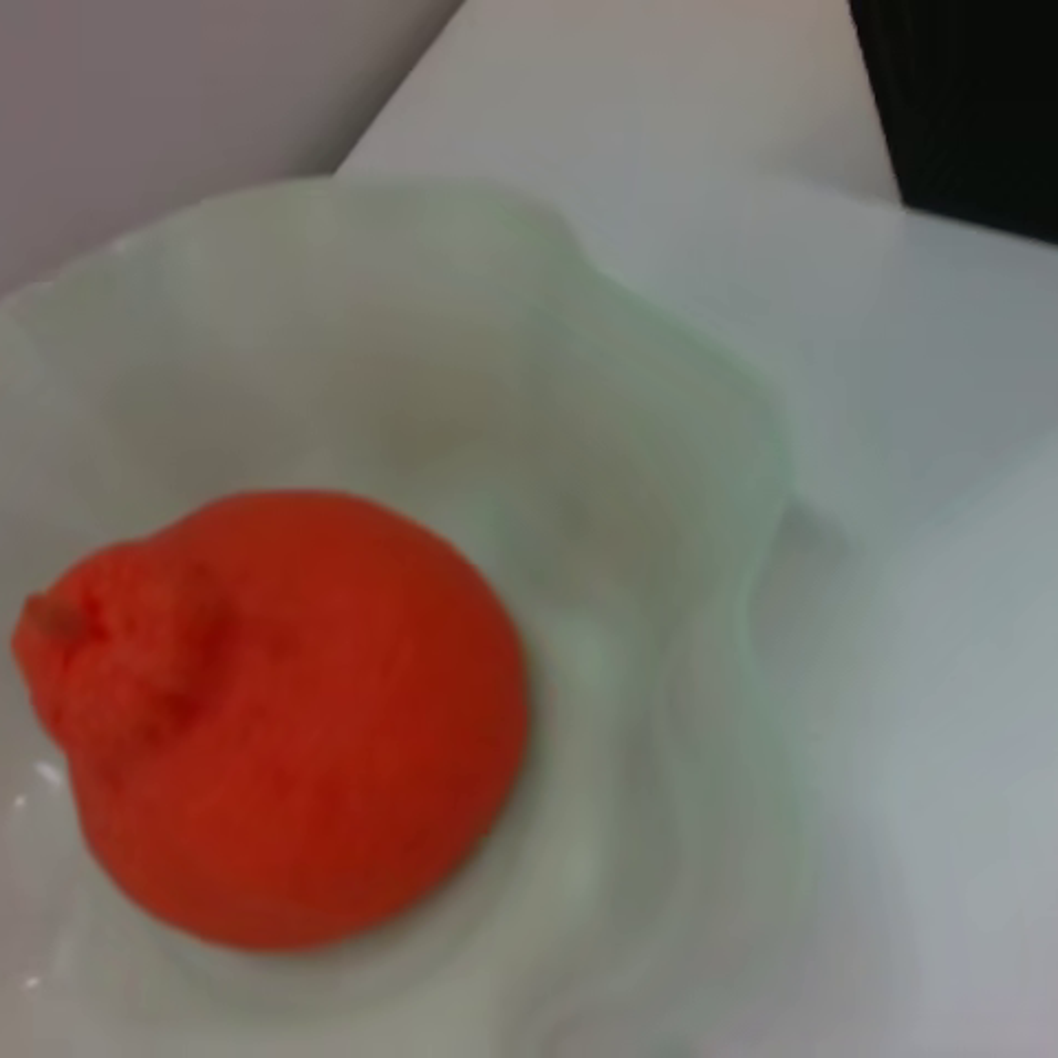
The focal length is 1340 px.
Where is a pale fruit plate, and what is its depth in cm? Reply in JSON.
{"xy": [646, 441], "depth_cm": 24.0}
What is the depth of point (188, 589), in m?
0.210
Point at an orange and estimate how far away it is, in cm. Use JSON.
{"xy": [283, 710], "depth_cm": 21.3}
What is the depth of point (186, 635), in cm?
20.7
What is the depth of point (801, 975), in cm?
22.6
